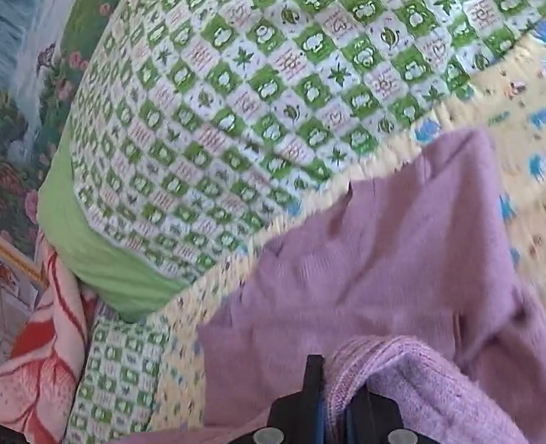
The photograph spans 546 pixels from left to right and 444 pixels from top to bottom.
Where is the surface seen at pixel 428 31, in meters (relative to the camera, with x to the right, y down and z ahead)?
(0.173, -0.235, 0.375)

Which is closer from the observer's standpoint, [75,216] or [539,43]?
[539,43]

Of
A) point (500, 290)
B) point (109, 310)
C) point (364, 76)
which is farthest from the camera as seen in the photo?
point (109, 310)

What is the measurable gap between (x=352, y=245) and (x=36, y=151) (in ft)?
3.12

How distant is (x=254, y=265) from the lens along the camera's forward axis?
607 mm

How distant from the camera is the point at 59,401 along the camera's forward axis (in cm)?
67.0

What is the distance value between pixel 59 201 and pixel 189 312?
38.2 centimetres

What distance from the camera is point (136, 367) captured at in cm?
75.6

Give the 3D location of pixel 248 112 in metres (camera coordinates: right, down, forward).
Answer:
(-0.037, -0.149, 0.491)

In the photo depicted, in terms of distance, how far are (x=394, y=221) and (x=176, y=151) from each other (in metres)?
0.34

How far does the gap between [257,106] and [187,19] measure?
6.33 inches

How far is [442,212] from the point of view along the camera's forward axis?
33.0 centimetres

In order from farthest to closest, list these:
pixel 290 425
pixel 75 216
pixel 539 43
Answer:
pixel 75 216
pixel 539 43
pixel 290 425

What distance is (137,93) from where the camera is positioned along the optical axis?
0.51 metres

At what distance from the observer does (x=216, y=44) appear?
0.44 metres

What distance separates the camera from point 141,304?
0.85 metres

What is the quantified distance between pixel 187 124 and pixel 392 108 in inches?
11.16

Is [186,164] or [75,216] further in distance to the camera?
[75,216]

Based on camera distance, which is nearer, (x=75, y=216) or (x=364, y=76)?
(x=364, y=76)

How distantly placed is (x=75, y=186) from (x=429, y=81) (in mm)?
652

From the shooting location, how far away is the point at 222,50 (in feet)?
1.46

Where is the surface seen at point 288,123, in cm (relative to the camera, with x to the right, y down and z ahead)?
(1.9, -13.5, 49.7)

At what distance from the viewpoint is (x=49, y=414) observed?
2.090ft
